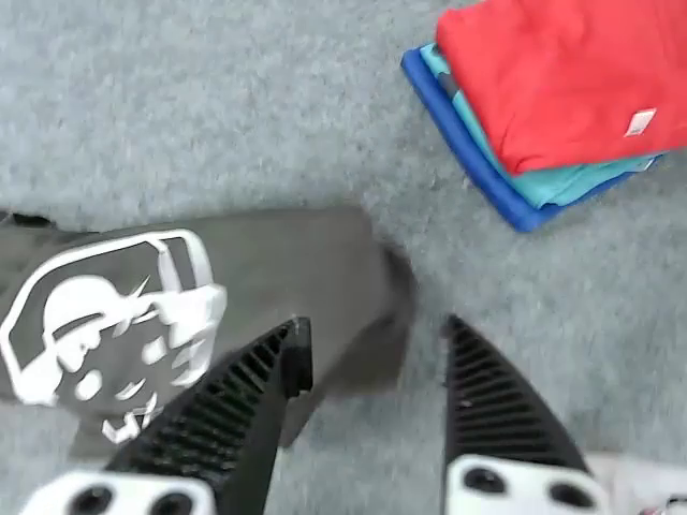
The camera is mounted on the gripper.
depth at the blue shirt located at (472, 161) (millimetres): 326
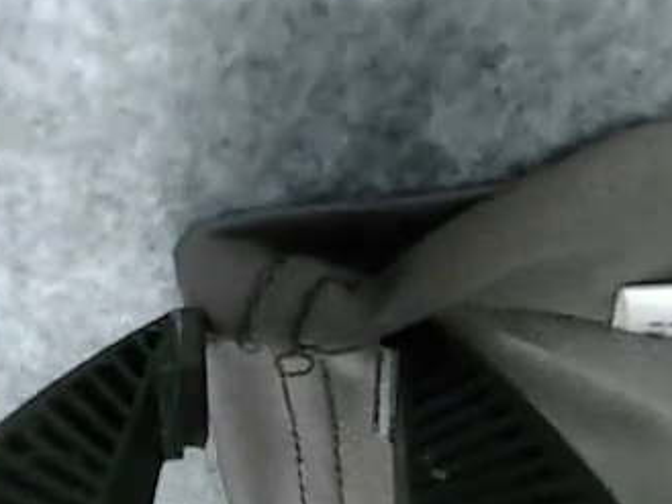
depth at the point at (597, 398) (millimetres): 134
